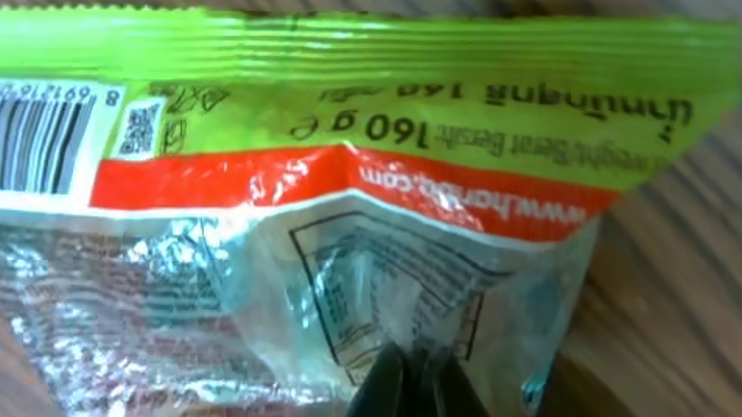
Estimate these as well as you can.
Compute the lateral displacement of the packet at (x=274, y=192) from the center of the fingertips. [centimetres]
It's 2.3 cm to the left.

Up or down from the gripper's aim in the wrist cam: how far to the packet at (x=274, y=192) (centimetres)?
Around 3.7 cm up, I think.

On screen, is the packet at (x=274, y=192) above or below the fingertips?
The packet at (x=274, y=192) appears above the fingertips in the camera image.

